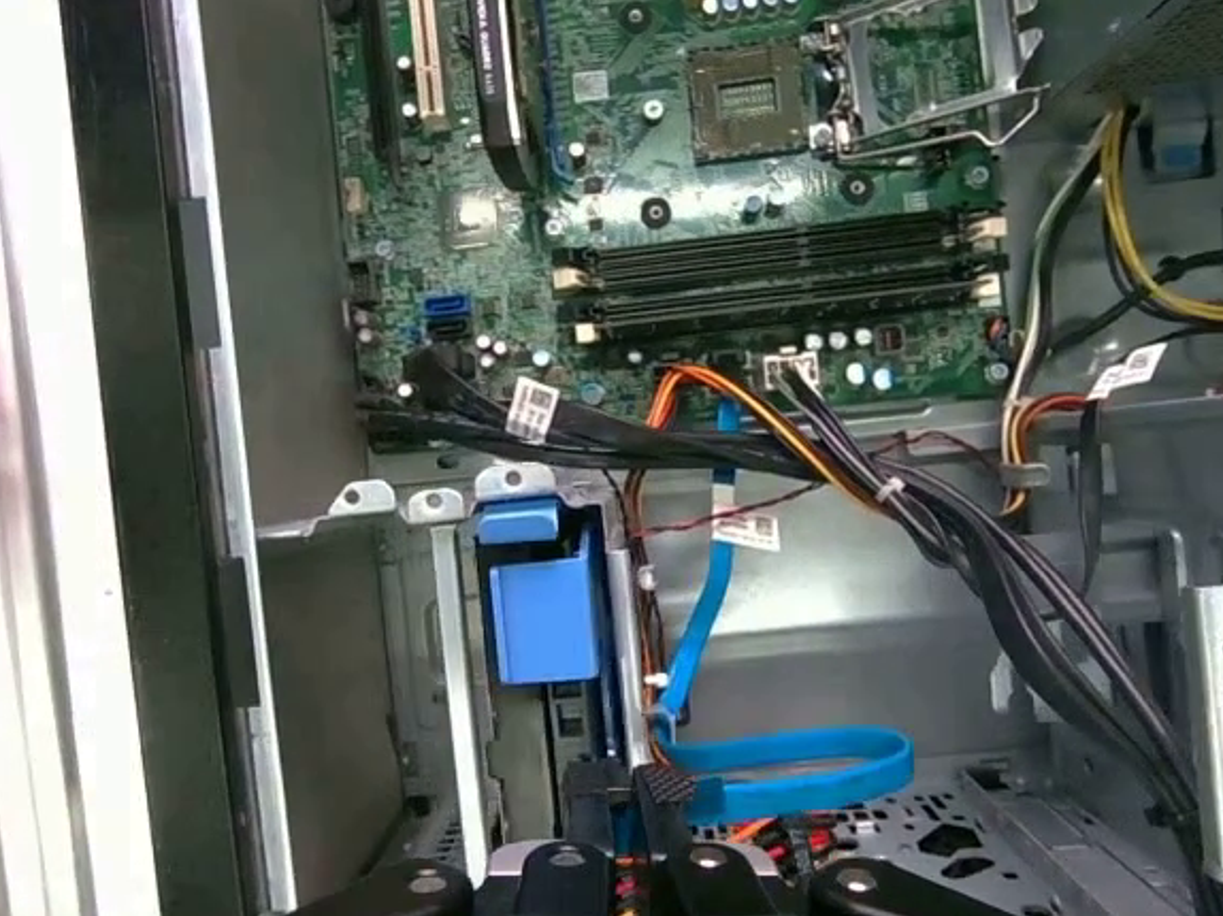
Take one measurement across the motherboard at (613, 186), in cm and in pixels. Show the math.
Actual size ≈ 24.7 cm
Edges: (341, 186), (998, 186)
Size in pixels = 998 - 341 = 657 px
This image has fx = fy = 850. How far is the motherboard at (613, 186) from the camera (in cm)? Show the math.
Depth = focal length * actual size / size in pixels = 850 * 24.7 / 657 = 32.0 cm
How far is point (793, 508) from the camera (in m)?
0.335
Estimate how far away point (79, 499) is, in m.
0.361
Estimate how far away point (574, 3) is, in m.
0.321
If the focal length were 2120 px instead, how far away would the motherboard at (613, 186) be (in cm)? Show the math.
Depth = focal length * actual size / size in pixels = 2120 * 24.7 / 657 = 79.7 cm
